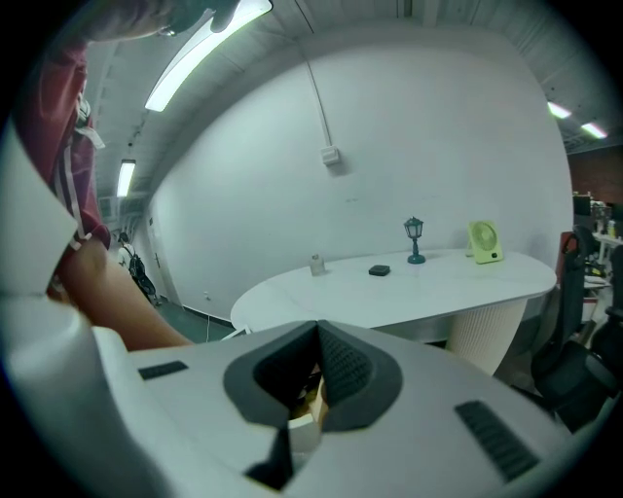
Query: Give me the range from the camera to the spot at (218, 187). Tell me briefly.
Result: About 112.6 cm.
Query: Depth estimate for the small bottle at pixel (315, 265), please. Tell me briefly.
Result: I'd say 66.9 cm.
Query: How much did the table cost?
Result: Can't tell from the photo.
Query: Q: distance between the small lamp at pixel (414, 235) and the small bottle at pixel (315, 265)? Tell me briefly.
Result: Estimated: 45.0 cm.
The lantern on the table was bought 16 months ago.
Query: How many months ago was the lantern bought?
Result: The lantern was bought 16 months ago.
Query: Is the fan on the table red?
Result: No, it's light green.
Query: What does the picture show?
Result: A fisheye view past a gripper shows a white table against a pale wall with a few small objects on it, with a person's arm at the left and office chairs at the right.
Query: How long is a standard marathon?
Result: A standard marathon is about 42.2 kilometres long.
